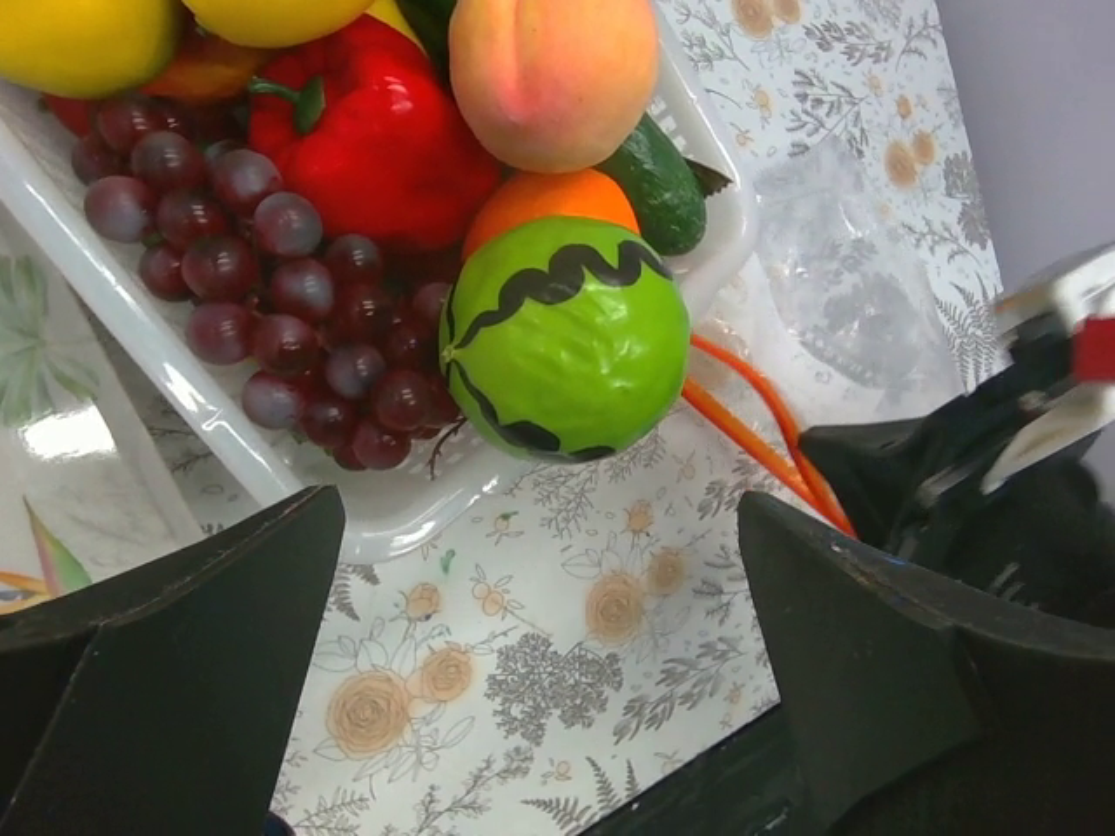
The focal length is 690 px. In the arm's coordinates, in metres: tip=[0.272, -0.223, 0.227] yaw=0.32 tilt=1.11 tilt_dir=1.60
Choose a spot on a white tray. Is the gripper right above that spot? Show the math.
White tray: at (396, 509)
Where the gripper would land: (394, 514)
Gap right in the picture ≈ 0.002 m
Gap up in the picture ≈ 0.003 m
Picture right, in the arm's axes = (cos(yaw), sin(yaw)) = (cos(0.32), sin(0.32)) = (0.949, 0.315)
Picture up, in the arm's axes = (-sin(yaw), cos(yaw)) = (-0.315, 0.949)
Move = gap right × picture right + gap up × picture up = 0.002 × (0.949, 0.315) + 0.003 × (-0.315, 0.949) = (0.001, 0.003) m
Target = tip + move = (0.272, -0.223) + (0.001, 0.003) = (0.273, -0.220) m
Distance to move = √(0.001² + 0.003²) = 0.003 m
Lined up (within 0.02 m)? 0.003 < 0.02, so yes
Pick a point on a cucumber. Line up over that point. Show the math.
Cucumber: at (668, 187)
Where the gripper would land: (394, 514)
Gap right in the picture ≈ 0.116 m
Gap up in the picture ≈ 0.148 m
Picture right, in the arm's axes = (cos(yaw), sin(yaw)) = (cos(0.32), sin(0.32)) = (0.949, 0.315)
Picture up, in the arm's axes = (-sin(yaw), cos(yaw)) = (-0.315, 0.949)
Move = gap right × picture right + gap up × picture up = 0.116 × (0.949, 0.315) + 0.148 × (-0.315, 0.949) = (0.063, 0.177) m
Target = tip + move = (0.272, -0.223) + (0.063, 0.177) = (0.335, -0.046) m
Distance to move = √(0.063² + 0.177²) = 0.188 m
Lined up before moving (within 0.02 m)? 0.188 ≥ 0.02, so no
